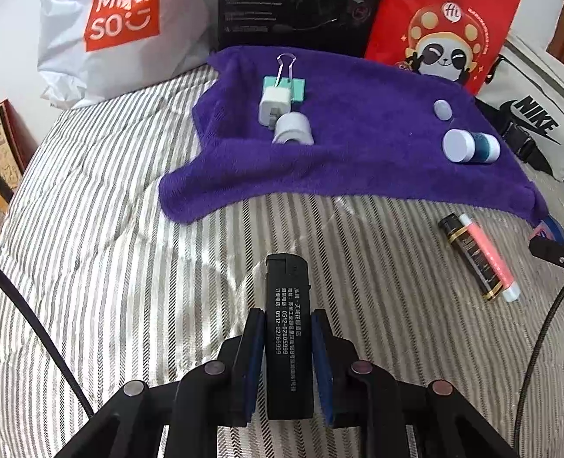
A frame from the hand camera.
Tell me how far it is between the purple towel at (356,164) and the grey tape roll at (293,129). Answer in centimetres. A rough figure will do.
about 5 cm
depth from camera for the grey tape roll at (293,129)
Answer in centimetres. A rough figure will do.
about 18 cm
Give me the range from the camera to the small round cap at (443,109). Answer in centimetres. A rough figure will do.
about 28 cm
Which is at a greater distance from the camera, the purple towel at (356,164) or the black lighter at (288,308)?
the purple towel
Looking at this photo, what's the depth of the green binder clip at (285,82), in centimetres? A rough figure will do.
about 25 cm
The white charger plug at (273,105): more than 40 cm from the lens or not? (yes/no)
no
